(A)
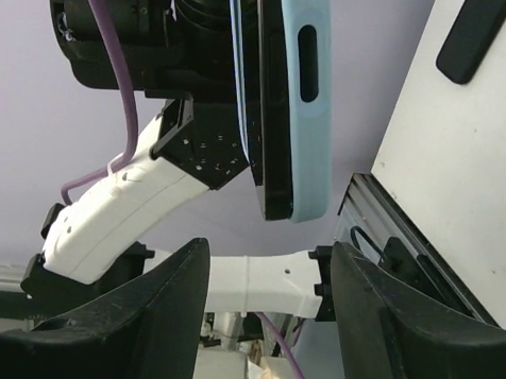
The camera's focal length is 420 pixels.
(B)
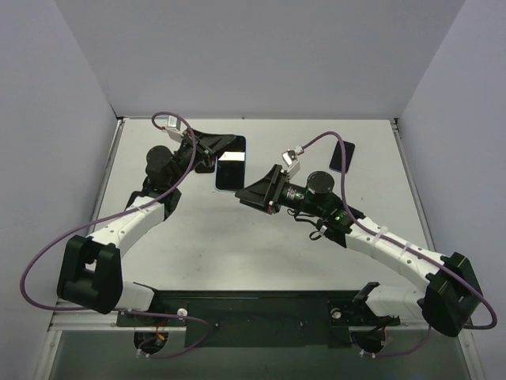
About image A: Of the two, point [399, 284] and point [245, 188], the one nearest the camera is point [399, 284].
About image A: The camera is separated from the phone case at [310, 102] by 103 mm.
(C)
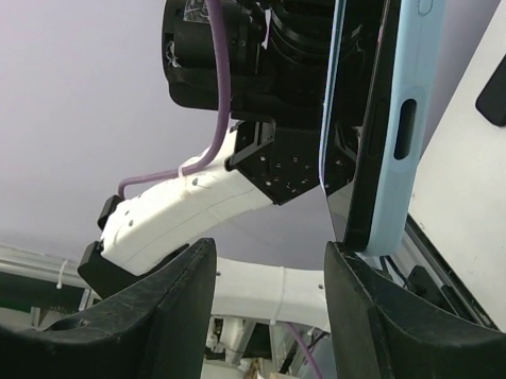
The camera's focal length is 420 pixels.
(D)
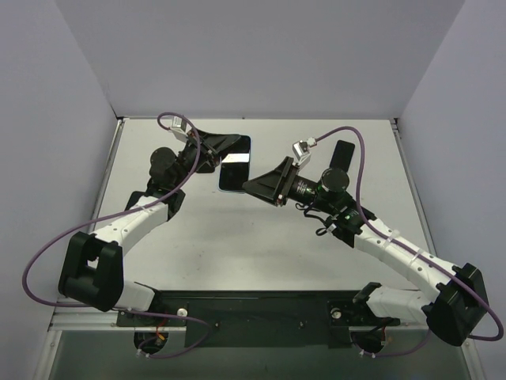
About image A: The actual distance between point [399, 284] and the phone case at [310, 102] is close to 50 mm.
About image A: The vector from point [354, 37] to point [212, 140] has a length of 462 mm.
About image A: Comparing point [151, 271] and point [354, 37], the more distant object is point [354, 37].
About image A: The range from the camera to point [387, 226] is 617 mm.
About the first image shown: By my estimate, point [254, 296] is 458 mm from the camera.
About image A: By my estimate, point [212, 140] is 291 mm from the camera.
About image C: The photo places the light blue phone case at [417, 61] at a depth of 106 mm.
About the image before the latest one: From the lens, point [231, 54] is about 261 mm away.
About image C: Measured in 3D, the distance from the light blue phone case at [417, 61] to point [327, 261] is 68 mm.
